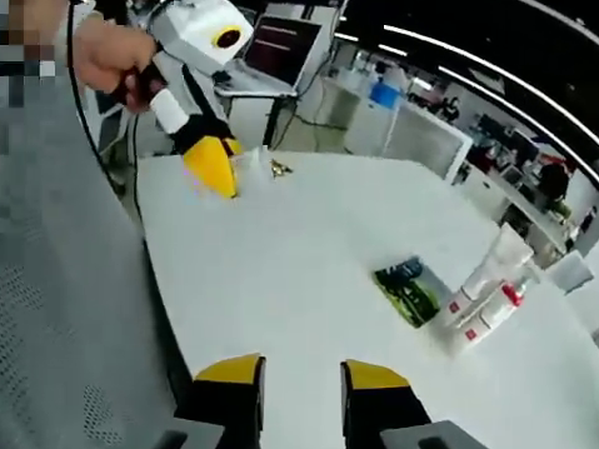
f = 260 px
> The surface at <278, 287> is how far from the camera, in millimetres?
The surface at <278, 287> sits about 328 millimetres away.
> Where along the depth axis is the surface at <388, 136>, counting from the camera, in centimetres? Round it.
131 centimetres.
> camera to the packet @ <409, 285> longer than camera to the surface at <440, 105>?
no
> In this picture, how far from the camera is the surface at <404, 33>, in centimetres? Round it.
Its depth is about 391 centimetres.
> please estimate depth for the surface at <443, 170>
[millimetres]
Somewhere near 1168 millimetres.
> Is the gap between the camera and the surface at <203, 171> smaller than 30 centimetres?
yes
